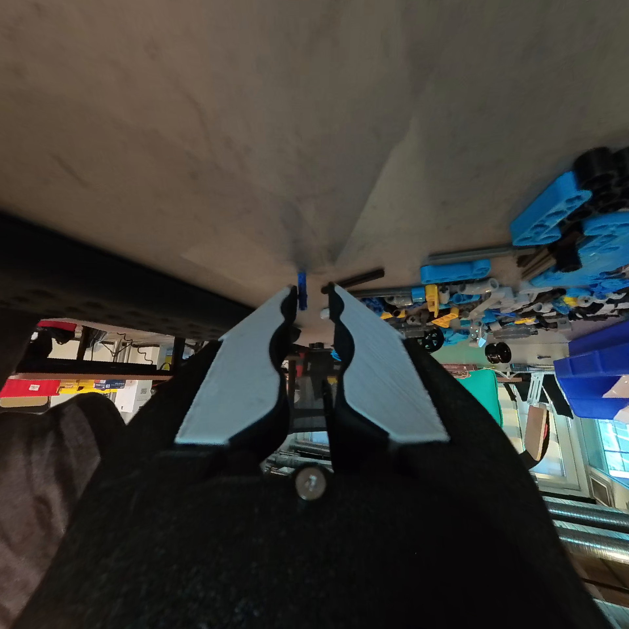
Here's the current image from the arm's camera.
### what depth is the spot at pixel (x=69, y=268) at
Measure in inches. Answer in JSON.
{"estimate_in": 4.9}

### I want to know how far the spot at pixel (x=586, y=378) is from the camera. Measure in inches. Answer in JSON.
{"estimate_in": 14.2}

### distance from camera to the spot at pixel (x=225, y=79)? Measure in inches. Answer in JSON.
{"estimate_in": 2.3}

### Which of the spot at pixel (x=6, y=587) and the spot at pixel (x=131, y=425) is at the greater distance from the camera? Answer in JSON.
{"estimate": "spot at pixel (x=6, y=587)"}

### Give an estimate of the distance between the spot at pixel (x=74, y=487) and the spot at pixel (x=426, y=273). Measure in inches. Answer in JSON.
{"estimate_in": 13.2}

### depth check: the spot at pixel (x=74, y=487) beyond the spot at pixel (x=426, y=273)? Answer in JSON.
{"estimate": true}

